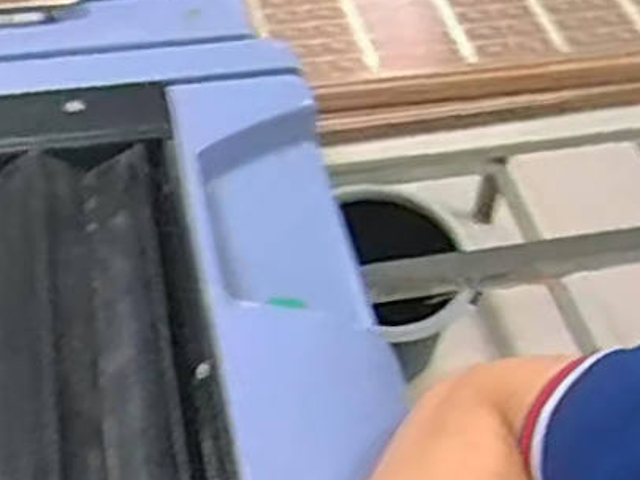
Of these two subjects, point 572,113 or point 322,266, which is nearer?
point 322,266

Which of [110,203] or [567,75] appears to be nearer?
[110,203]

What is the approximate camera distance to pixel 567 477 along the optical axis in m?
0.307

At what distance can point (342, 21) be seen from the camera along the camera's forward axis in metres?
0.824

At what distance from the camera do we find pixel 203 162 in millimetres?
488

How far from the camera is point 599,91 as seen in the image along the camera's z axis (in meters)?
0.848

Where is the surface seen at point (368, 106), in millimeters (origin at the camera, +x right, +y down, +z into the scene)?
(40, -111, 816)

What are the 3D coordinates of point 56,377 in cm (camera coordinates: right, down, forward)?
(-10.9, 5.6, 40.6)

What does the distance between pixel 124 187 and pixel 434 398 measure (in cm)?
21.6

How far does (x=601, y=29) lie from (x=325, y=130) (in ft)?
0.843

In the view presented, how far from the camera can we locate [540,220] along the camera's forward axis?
1573 mm

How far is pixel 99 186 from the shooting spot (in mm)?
496

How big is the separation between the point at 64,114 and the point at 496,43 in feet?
1.491

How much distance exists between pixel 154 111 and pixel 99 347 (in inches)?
5.24

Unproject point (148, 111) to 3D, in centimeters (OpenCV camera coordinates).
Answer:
(-8.8, -6.6, 49.8)

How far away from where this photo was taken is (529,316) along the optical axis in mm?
1448

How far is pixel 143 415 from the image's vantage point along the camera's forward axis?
15.96 inches

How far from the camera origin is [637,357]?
32.0cm

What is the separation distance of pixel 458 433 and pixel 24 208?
0.767ft

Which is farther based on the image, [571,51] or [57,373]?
[571,51]

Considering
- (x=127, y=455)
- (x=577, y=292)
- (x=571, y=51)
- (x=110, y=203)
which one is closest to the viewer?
(x=127, y=455)

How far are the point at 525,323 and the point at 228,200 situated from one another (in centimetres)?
104.0

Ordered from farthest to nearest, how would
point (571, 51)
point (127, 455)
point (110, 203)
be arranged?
point (571, 51), point (110, 203), point (127, 455)
